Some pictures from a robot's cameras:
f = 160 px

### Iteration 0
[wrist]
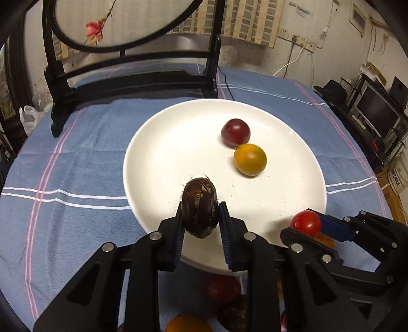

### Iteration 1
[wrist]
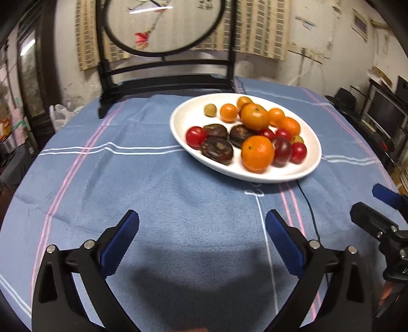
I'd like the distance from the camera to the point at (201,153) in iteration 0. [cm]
20.8 centimeters
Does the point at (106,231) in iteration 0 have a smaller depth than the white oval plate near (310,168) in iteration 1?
Yes
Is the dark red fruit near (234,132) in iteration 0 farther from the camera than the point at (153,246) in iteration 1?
Yes
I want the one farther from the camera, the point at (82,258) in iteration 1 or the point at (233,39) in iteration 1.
The point at (233,39) in iteration 1
